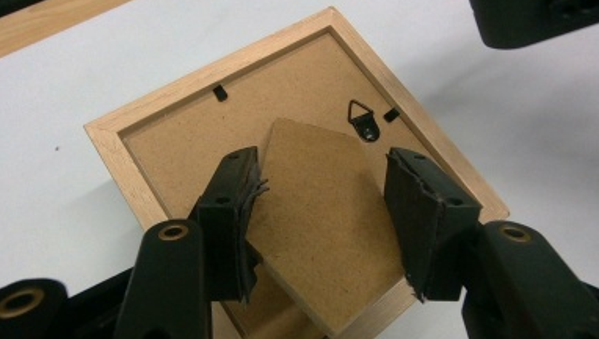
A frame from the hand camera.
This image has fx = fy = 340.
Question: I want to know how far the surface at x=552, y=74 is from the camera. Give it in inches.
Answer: 8.4

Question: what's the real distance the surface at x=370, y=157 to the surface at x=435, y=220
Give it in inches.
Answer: 2.4

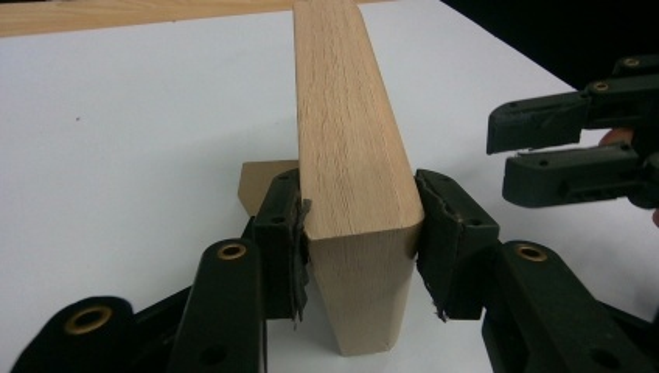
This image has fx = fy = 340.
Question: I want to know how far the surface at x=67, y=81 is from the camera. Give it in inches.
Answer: 9.8

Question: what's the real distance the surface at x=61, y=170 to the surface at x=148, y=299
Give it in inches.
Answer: 4.1

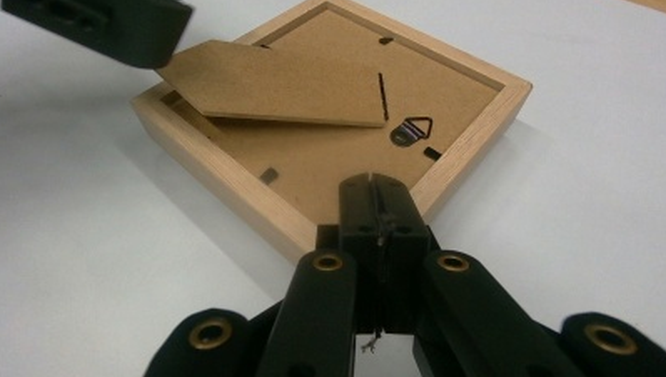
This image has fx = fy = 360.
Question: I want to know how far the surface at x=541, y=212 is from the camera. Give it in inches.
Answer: 6.0

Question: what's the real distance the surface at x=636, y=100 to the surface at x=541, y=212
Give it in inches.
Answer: 4.0

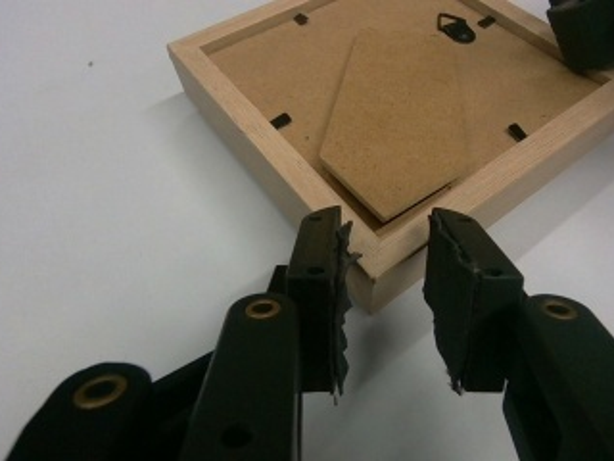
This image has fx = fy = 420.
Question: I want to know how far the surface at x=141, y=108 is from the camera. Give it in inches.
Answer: 7.4

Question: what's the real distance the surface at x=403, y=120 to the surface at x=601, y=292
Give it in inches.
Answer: 3.3

